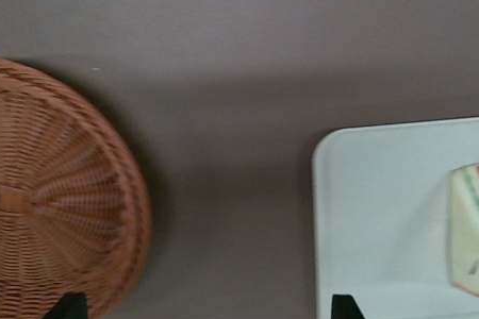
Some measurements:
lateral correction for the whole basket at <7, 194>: left
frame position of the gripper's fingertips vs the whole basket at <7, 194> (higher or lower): lower
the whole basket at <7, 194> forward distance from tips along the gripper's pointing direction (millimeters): 265
